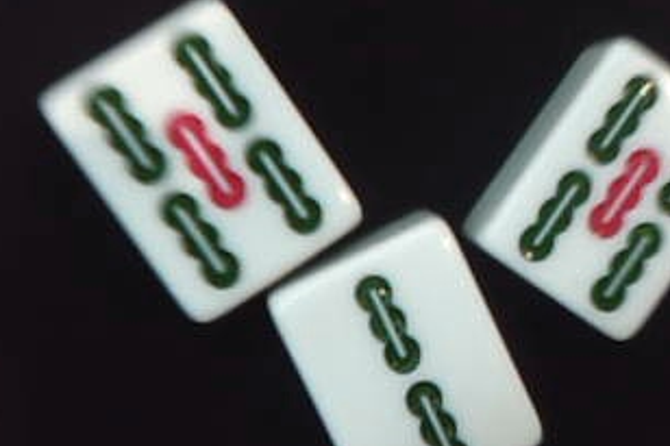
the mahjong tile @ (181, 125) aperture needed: 33 millimetres
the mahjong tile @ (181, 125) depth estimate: 155 millimetres
